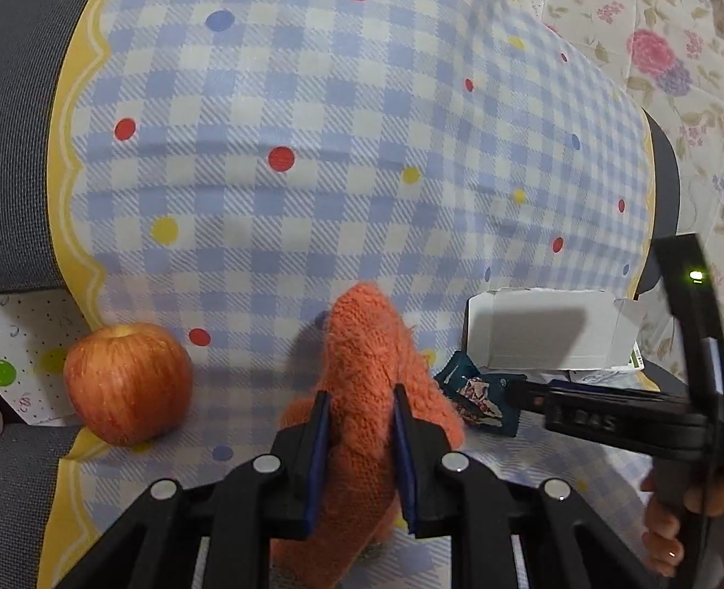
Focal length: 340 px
the spot at pixel column 573, row 88 camera depth ... 0.23 metres
the spot at pixel column 552, row 466 camera depth ... 0.18 metres
the spot at pixel column 611, row 178 camera depth ... 0.27 metres
